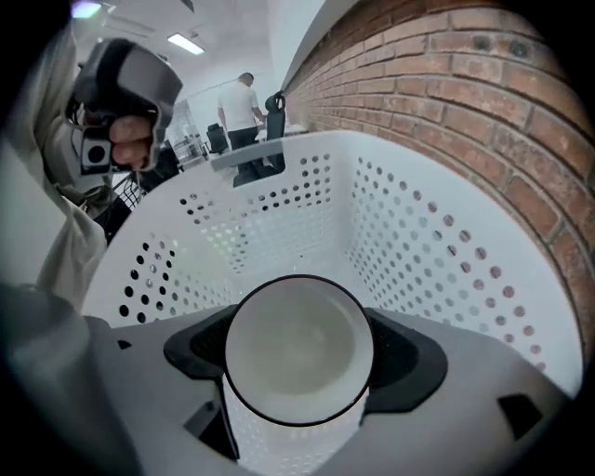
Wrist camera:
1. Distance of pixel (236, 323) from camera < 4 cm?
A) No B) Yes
A
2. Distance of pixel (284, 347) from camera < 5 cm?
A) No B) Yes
A
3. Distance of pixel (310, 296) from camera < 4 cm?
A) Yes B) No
B
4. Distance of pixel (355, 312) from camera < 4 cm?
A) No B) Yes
A
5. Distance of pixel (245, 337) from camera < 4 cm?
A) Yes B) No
B
